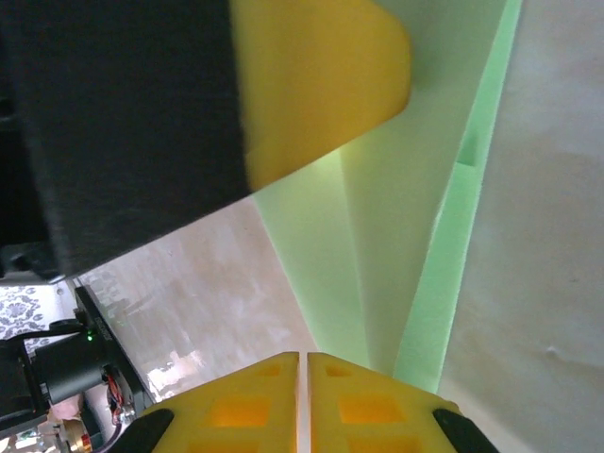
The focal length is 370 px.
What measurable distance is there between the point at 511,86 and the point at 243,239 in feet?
0.355

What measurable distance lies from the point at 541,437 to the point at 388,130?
0.248ft

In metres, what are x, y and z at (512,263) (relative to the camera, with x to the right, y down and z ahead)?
(0.043, 0.007, 0.075)

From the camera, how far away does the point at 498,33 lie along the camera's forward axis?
0.220 feet

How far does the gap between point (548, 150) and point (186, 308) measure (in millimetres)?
198

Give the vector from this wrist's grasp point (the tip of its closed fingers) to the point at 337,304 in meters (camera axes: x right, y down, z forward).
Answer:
(0.011, -0.012, 0.025)

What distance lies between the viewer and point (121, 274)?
0.312 metres

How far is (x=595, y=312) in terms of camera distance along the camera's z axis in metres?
0.066

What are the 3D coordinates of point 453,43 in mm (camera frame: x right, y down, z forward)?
(30, -37, 72)

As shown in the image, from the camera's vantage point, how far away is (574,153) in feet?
0.208

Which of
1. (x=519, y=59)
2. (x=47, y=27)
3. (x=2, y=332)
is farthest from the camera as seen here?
(x=2, y=332)

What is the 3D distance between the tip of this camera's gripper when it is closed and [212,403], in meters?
0.031

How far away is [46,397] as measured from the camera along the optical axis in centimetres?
36.7

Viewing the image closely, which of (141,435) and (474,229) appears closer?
(141,435)

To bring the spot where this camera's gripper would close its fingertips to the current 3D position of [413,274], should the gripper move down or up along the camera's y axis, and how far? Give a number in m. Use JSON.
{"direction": "up", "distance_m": 0.024}

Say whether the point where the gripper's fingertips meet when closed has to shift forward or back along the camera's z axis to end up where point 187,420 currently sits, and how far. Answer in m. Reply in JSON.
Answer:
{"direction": "back", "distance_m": 0.033}

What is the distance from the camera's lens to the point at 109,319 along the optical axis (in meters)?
0.392

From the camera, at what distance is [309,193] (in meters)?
0.115

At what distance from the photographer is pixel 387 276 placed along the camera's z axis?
3.93 inches

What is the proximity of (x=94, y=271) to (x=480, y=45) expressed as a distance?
0.418 m

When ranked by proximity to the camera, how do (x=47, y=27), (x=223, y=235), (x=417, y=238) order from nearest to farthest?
(x=47, y=27) → (x=417, y=238) → (x=223, y=235)

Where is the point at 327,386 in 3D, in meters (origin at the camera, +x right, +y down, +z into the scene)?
(0.005, 0.030, 0.072)

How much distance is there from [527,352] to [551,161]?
4.0cm

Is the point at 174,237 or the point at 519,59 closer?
the point at 519,59

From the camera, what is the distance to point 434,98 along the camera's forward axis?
7.8 cm

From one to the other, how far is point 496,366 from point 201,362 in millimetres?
178
